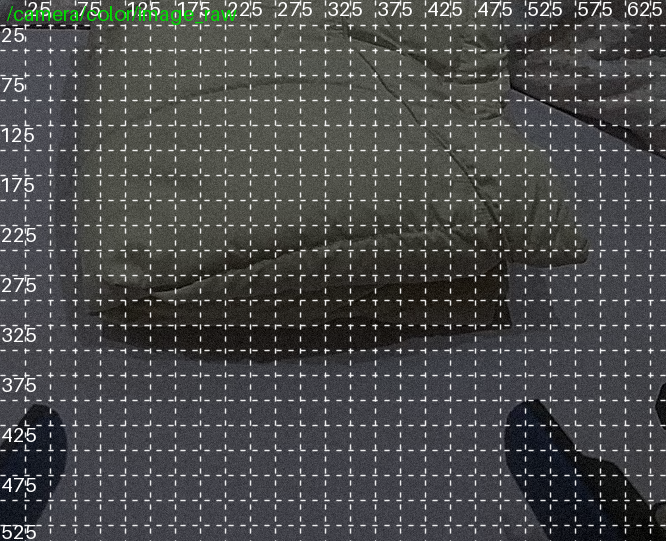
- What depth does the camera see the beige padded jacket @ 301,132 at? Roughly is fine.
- 26 centimetres
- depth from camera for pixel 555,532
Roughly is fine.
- 9 centimetres
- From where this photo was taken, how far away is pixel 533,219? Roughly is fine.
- 30 centimetres
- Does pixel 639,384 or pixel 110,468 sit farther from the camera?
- pixel 639,384
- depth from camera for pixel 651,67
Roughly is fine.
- 57 centimetres
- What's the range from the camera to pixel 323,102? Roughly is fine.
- 27 centimetres
